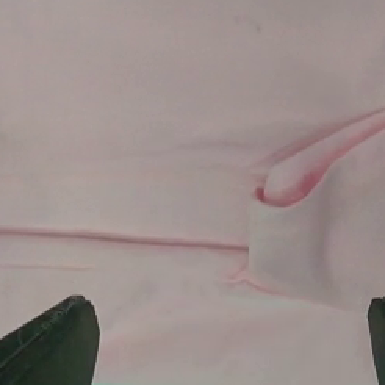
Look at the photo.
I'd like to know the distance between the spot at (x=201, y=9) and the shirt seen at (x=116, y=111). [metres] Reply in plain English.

In the real scene, the spot at (x=201, y=9) and the shirt seen at (x=116, y=111) are separated by 0.066 metres, point to point.

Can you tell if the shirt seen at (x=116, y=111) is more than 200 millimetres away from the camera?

yes

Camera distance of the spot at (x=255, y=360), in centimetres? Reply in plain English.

In camera coordinates, the spot at (x=255, y=360) has a depth of 33.2 centimetres.

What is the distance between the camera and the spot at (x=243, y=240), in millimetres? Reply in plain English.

Looking through the camera, the spot at (x=243, y=240) is about 311 millimetres away.

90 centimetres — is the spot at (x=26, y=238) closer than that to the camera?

yes

